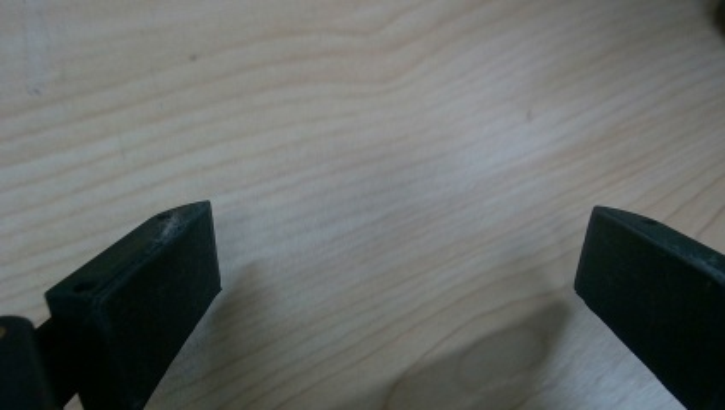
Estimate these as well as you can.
camera to pixel x=158, y=342 distance pls Approx. 6.7 cm
What's the distance to pixel x=549, y=356 from the camera position? Approx. 9.5 cm
how far away is pixel x=440, y=248 from the camera in this shot Approx. 10.7 cm
From the camera, how far is pixel x=173, y=156? Approx. 12.0 cm
What distance is there between pixel x=173, y=156 and pixel x=47, y=284? Approx. 4.9 cm
